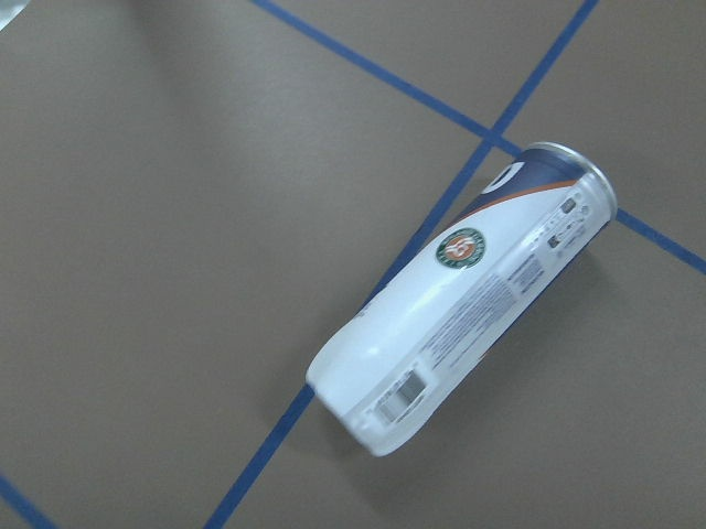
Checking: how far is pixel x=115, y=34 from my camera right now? It's about 17.1 in away.
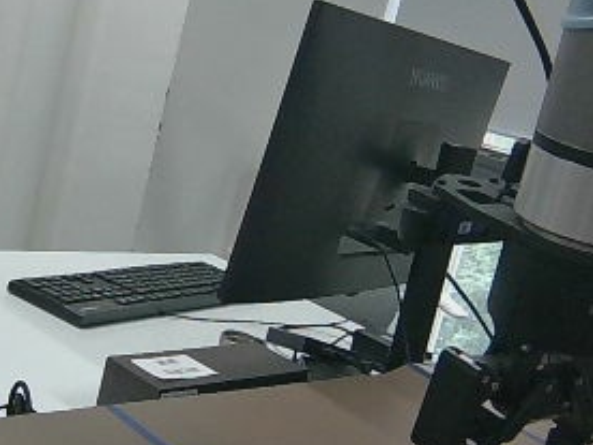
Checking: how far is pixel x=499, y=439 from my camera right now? It's about 21.1 in away.
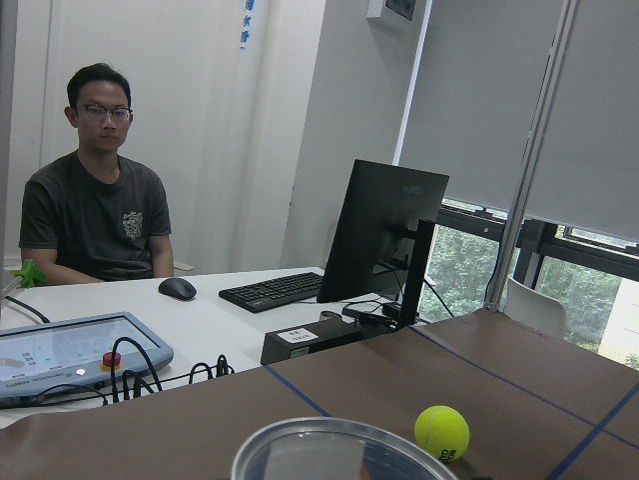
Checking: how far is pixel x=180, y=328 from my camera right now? It's about 41.4 in away.
